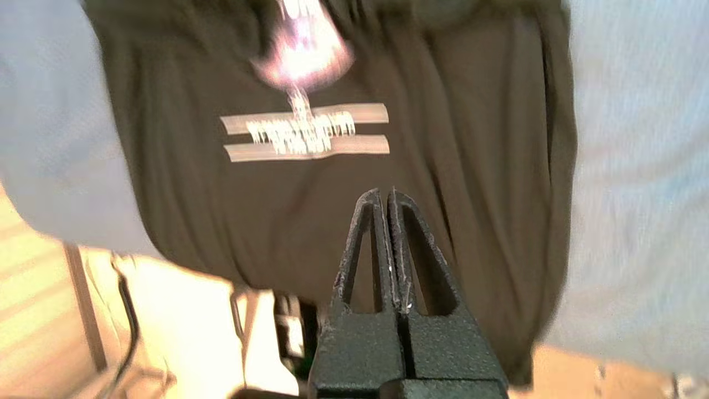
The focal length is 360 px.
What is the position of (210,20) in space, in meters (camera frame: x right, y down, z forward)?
(-0.129, -0.159, 0.312)

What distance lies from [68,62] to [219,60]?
0.574 ft

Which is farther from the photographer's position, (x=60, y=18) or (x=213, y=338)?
(x=213, y=338)

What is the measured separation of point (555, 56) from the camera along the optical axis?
0.811ft

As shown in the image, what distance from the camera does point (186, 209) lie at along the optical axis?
382 mm

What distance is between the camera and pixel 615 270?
303mm

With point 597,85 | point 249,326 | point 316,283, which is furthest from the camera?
point 249,326

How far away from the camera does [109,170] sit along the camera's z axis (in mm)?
398

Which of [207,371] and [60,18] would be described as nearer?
[60,18]

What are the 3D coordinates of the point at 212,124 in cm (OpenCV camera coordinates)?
(-13.8, -7.3, 34.1)

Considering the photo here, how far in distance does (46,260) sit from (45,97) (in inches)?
47.12

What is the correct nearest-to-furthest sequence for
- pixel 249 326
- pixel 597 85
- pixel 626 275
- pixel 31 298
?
pixel 597 85
pixel 626 275
pixel 249 326
pixel 31 298

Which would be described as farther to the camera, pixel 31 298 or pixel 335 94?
pixel 31 298

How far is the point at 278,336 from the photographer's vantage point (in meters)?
0.881

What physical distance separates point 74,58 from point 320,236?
30.8 cm

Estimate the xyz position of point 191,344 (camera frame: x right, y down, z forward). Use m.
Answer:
(-0.627, 0.546, 1.349)

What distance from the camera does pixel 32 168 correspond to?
0.432 m

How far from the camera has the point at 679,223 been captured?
0.906 feet

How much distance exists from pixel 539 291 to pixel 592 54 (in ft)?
0.647

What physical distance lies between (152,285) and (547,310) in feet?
4.375

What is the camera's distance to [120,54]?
334 mm

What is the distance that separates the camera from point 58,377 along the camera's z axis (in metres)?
1.356

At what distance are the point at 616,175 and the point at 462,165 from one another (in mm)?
118
